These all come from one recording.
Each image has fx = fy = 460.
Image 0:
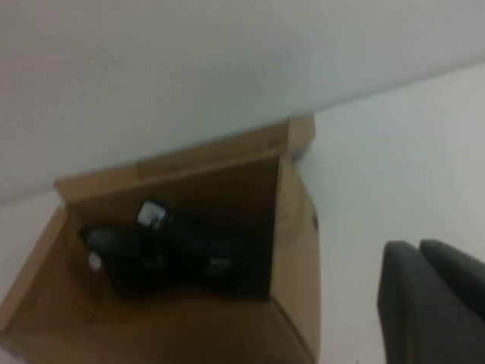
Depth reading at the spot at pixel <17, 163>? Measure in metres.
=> 0.916 meters
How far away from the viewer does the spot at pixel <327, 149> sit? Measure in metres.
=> 0.678 meters
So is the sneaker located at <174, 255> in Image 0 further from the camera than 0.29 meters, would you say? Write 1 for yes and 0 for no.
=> 1
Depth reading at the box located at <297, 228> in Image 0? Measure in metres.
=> 0.479 meters
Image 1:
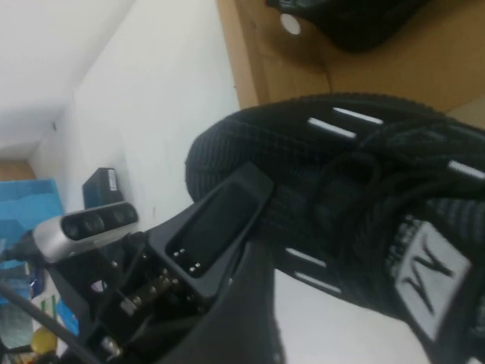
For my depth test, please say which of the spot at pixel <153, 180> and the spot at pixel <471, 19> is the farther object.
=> The spot at pixel <153, 180>
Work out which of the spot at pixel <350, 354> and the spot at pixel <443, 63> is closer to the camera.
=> The spot at pixel <443, 63>
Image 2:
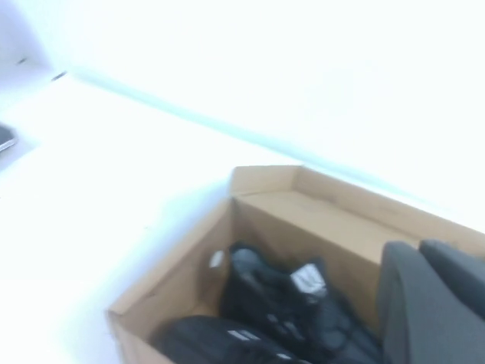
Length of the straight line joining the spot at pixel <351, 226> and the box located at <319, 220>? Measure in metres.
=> 0.048 meters
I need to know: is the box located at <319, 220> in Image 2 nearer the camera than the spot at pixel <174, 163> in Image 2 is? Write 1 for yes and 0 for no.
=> 1
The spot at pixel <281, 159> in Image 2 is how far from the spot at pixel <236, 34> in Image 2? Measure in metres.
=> 0.236 meters
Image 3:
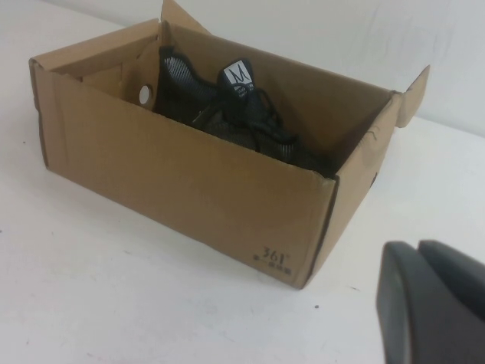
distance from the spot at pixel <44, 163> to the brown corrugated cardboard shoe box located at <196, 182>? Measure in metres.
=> 0.231 meters
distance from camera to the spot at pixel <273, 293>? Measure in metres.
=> 0.398 meters
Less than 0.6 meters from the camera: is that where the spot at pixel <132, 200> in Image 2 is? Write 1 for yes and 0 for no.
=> 0
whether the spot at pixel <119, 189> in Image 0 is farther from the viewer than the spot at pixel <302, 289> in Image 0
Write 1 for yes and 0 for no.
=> 1
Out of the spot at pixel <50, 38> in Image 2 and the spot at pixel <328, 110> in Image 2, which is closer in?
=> The spot at pixel <328, 110> in Image 2
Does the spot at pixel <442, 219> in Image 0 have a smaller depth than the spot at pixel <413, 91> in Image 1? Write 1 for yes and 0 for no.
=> 0
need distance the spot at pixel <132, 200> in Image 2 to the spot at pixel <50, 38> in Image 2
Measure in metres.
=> 0.548 meters
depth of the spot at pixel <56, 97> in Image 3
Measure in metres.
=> 0.445 meters
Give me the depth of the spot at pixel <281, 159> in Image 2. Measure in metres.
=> 0.857 meters
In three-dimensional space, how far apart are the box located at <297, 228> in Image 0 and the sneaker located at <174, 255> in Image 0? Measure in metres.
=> 0.166 meters
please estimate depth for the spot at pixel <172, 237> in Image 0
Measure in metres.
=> 0.540 meters
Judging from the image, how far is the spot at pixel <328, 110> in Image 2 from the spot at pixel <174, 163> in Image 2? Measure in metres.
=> 0.304 meters
